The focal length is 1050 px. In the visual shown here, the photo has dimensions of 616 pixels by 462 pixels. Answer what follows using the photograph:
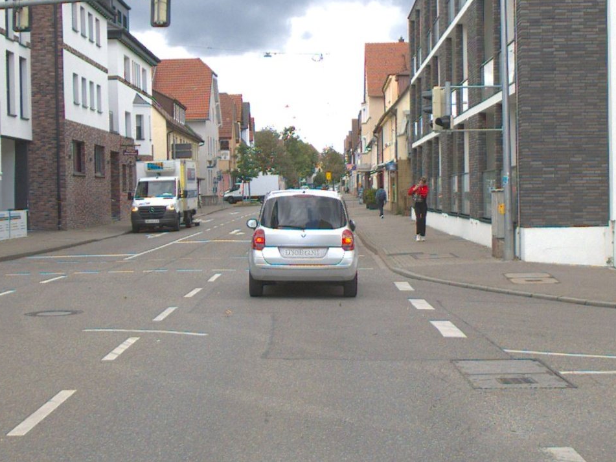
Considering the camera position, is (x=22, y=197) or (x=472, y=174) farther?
(x=22, y=197)

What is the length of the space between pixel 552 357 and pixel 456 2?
23.5 m

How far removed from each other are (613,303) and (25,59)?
3174cm

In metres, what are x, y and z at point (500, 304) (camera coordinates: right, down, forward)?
(2.75, 1.01, 14.95)

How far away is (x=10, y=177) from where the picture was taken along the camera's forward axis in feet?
140

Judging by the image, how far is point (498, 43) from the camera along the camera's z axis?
960 inches

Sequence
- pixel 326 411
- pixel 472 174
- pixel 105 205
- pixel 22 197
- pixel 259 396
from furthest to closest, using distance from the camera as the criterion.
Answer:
pixel 105 205
pixel 22 197
pixel 472 174
pixel 259 396
pixel 326 411

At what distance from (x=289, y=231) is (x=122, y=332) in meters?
4.04

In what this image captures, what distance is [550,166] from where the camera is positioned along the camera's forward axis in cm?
2091

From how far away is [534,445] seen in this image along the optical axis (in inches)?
252

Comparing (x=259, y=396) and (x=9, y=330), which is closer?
(x=259, y=396)

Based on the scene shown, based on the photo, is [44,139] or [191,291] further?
[44,139]

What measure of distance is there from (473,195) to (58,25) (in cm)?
2127

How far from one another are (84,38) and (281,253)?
33.9 meters

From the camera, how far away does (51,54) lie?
140 ft

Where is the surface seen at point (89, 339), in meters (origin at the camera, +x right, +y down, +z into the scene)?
(-2.30, 1.09, 11.10)

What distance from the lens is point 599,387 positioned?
831 centimetres

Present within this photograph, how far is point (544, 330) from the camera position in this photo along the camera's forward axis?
11.8 meters

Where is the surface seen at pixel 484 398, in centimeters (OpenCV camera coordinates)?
(131, 118, 776)

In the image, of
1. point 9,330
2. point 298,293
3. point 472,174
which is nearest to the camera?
point 9,330

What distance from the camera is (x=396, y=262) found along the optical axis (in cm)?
2191

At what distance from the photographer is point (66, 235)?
40.3 m

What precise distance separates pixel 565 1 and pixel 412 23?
29.4m
